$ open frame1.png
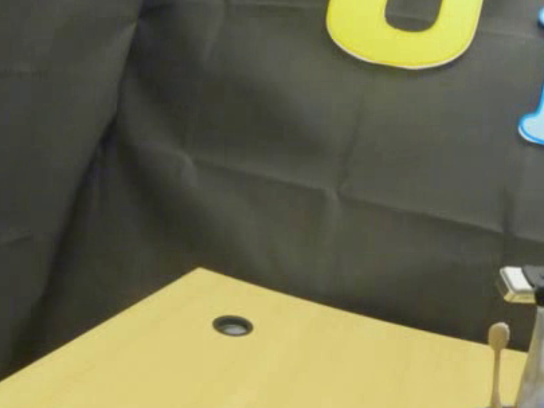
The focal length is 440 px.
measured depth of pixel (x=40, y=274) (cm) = 96.1
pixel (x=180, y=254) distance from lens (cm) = 102.1
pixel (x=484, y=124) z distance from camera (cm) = 74.6
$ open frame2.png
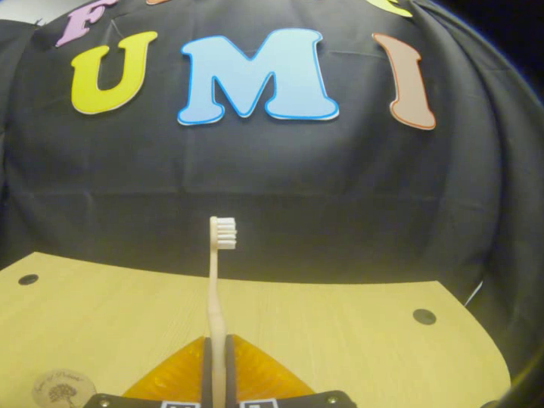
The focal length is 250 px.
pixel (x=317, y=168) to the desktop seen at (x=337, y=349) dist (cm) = 40.1
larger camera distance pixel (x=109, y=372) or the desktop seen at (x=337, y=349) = desktop seen at (x=337, y=349)
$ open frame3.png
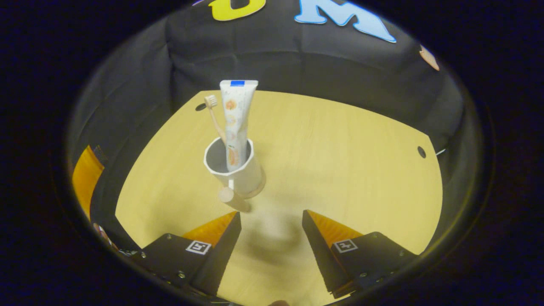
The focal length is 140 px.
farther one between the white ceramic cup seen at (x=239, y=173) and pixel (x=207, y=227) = white ceramic cup seen at (x=239, y=173)
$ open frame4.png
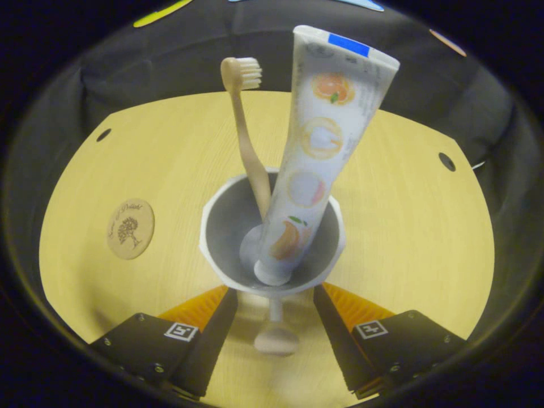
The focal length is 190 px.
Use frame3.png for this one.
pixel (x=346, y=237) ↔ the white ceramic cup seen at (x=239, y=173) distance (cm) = 15.4
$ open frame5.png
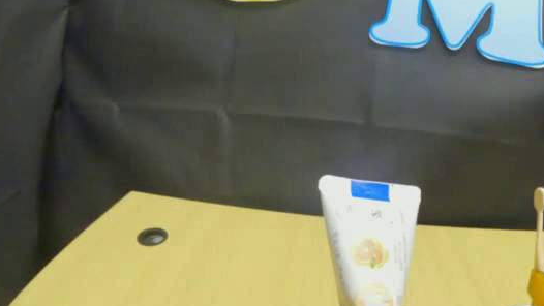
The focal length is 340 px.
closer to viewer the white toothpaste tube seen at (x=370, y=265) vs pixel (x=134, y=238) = white toothpaste tube seen at (x=370, y=265)
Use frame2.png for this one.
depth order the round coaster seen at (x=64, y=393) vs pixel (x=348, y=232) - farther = pixel (x=348, y=232)
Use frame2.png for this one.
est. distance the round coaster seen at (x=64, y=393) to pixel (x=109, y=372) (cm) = 7.7
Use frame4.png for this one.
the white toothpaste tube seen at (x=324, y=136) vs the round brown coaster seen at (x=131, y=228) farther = round brown coaster
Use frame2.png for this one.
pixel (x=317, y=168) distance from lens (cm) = 52.4
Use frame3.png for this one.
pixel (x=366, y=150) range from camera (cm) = 29.6
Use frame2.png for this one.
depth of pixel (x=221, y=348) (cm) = 11.2
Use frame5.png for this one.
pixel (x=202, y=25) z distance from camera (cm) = 78.7
